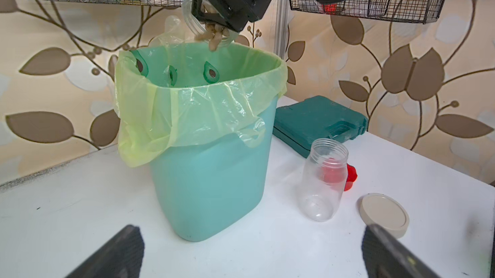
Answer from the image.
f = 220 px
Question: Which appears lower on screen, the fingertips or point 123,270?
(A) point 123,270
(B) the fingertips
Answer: A

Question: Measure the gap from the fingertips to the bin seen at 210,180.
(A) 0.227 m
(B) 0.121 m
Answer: A

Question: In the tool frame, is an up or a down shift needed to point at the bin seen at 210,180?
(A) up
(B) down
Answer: B

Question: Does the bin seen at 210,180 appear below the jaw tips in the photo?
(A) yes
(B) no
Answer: B

